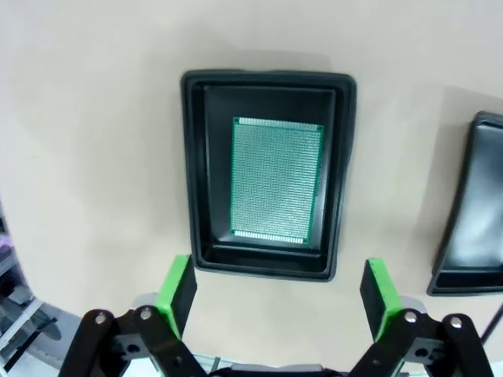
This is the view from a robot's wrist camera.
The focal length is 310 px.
To fit around the flat green BCB, the fingers should spread 8.0 centimetres.
The flat green BCB sits 28.7 centimetres from the camera.
